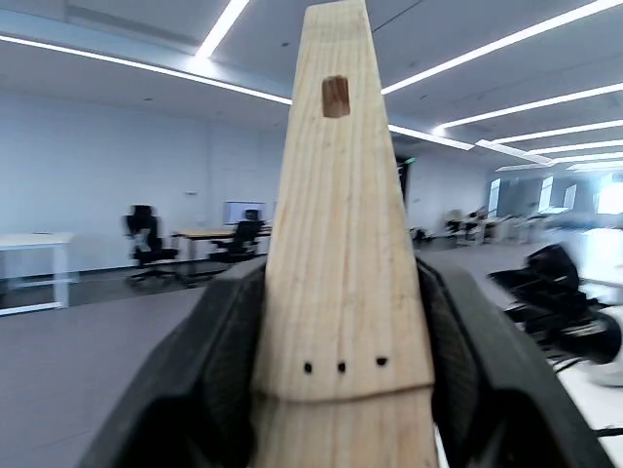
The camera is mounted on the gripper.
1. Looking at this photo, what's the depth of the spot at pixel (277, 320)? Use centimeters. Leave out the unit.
7
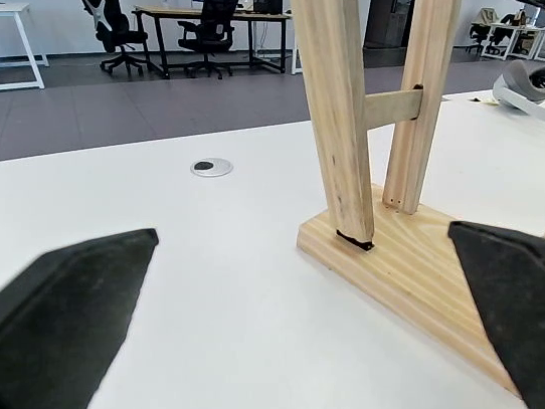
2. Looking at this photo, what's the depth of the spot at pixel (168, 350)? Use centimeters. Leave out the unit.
21
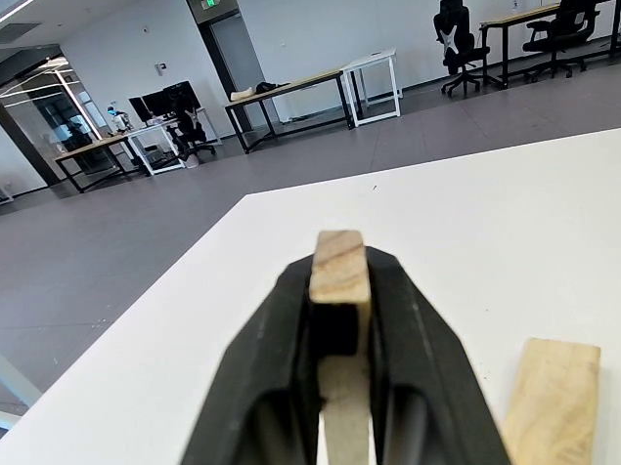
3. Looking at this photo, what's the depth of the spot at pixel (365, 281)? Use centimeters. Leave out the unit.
7
